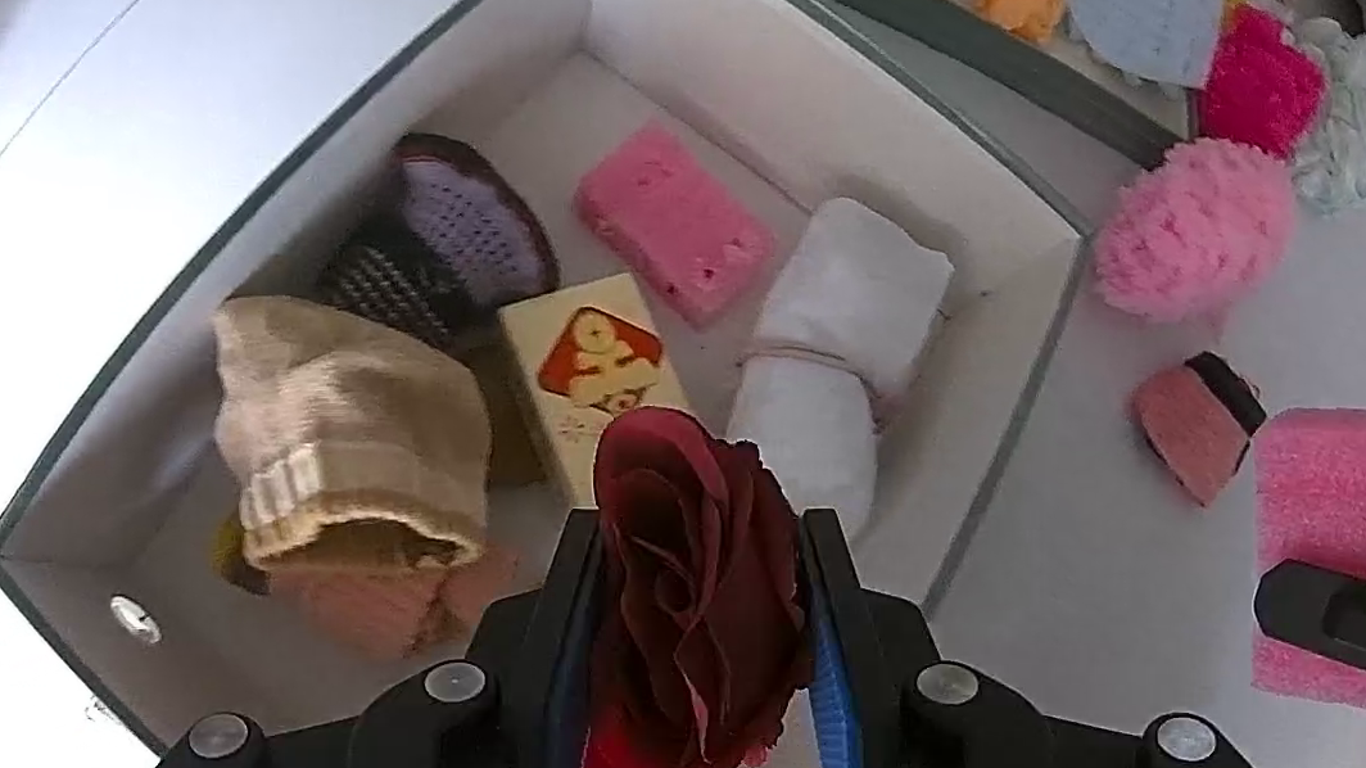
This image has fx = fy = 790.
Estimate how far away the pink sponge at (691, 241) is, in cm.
29.4
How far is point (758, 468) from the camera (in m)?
0.11
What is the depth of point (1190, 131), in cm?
38.1
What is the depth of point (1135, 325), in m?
0.36
